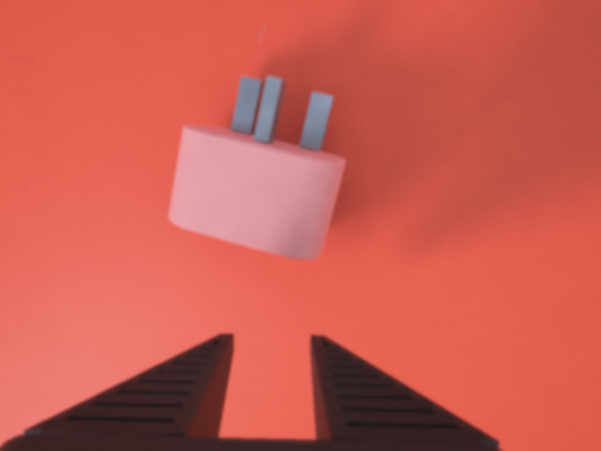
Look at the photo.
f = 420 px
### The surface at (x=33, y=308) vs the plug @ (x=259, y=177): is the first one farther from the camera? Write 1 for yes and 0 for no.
1

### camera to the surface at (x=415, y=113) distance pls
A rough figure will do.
13cm.

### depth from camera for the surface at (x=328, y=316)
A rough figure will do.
15cm.

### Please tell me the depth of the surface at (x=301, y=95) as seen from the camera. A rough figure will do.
13cm.

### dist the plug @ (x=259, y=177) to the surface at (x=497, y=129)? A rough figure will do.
7cm.

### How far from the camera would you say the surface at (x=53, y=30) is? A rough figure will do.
14cm.

